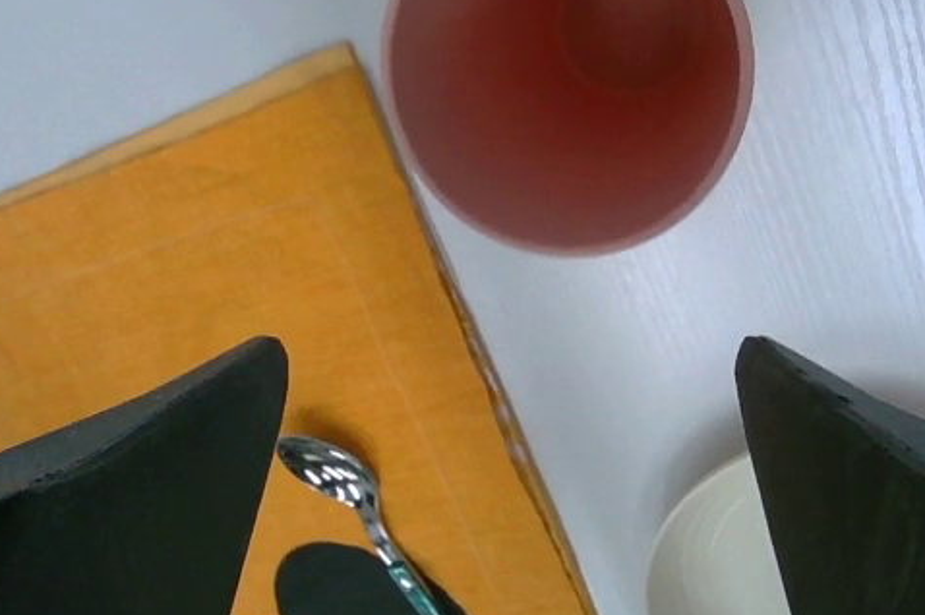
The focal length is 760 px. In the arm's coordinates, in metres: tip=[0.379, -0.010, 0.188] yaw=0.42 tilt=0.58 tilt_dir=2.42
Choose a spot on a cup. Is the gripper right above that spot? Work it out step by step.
Cup: at (569, 33)
Where the gripper would land: (555, 268)
Error right in the picture ≈ -0.023 m
Error up in the picture ≈ 0.046 m
Picture right, in the arm's axes = (cos(yaw), sin(yaw)) = (cos(0.42), sin(0.42)) = (0.913, 0.408)
Picture up, in the arm's axes = (-sin(yaw), cos(yaw)) = (-0.408, 0.913)
Move = error right × picture right + error up × picture up = -0.023 × (0.913, 0.408) + 0.046 × (-0.408, 0.913) = (-0.040, 0.033) m
New position = tip + move = (0.379, -0.010) + (-0.040, 0.033) = (0.339, 0.023) m
Distance to move = √((-0.040)² + 0.033²) = 0.052 m
Lined up (within 0.02 m)? 0.052 ≥ 0.02, so no
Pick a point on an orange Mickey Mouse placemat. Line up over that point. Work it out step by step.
Orange Mickey Mouse placemat: at (260, 215)
Where the gripper would land: (555, 268)
Error right in the picture ≈ -0.171 m
Error up in the picture ≈ -0.042 m (as if seen from straight overhead; perspective puts the point's pixel above the landing spot)
Picture right, in the arm's axes = (cos(yaw), sin(yaw)) = (cos(0.42), sin(0.42)) = (0.913, 0.408)
Picture up, in the arm's axes = (-sin(yaw), cos(yaw)) = (-0.408, 0.913)
Move = error right × picture right + error up × picture up = -0.171 × (0.913, 0.408) + (-0.042) × (-0.408, 0.913) = (-0.139, -0.108) m
New position = tip + move = (0.379, -0.010) + (-0.139, -0.108) = (0.240, -0.118) m
Distance to move = √((-0.139)² + (-0.108)²) = 0.176 m
Lined up before moving (within 0.02 m)? 0.176 ≥ 0.02, so no
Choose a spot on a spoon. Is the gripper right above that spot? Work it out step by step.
Spoon: at (320, 463)
Where the gripper would land: (555, 268)
Error right in the picture ≈ -0.144 m
Error up in the picture ≈ -0.169 m
Picture right, in the arm's axes = (cos(yaw), sin(yaw)) = (cos(0.42), sin(0.42)) = (0.913, 0.408)
Picture up, in the arm's axes = (-sin(yaw), cos(yaw)) = (-0.408, 0.913)
Move = error right × picture right + error up × picture up = -0.144 × (0.913, 0.408) + (-0.169) × (-0.408, 0.913) = (-0.063, -0.213) m
New position = tip + move = (0.379, -0.010) + (-0.063, -0.213) = (0.316, -0.223) m
Distance to move = √((-0.063)² + (-0.213)²) = 0.222 m
Lined up (within 0.02 m)? 0.222 ≥ 0.02, so no
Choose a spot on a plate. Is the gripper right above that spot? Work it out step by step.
Plate: at (718, 614)
Where the gripper would land: (555, 268)
Error right in the picture ≈ 0.059 m
Error up in the picture ≈ -0.230 m
Picture right, in the arm's axes = (cos(yaw), sin(yaw)) = (cos(0.42), sin(0.42)) = (0.913, 0.408)
Picture up, in the arm's axes = (-sin(yaw), cos(yaw)) = (-0.408, 0.913)
Move = error right × picture right + error up × picture up = 0.059 × (0.913, 0.408) + (-0.230) × (-0.408, 0.913) = (0.148, -0.186) m
New position = tip + move = (0.379, -0.010) + (0.148, -0.186) = (0.527, -0.196) m
Distance to move = √(0.148² + (-0.186)²) = 0.238 m
Lined up (within 0.02 m)? 0.238 ≥ 0.02, so no
